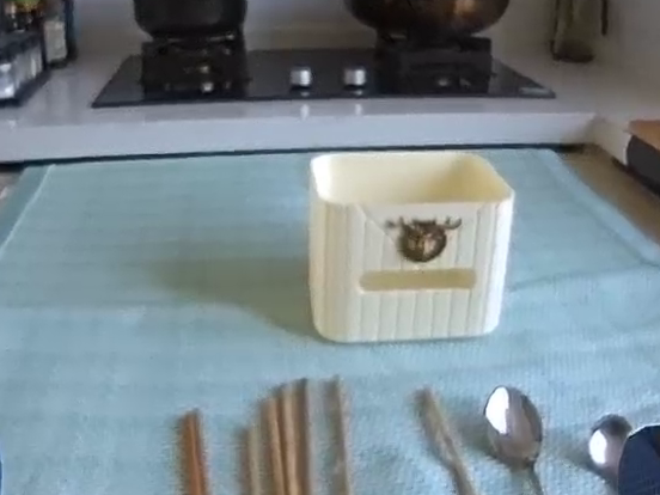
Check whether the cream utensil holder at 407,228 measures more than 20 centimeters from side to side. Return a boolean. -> False
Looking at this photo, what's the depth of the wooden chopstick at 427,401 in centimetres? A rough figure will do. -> 54 centimeters.
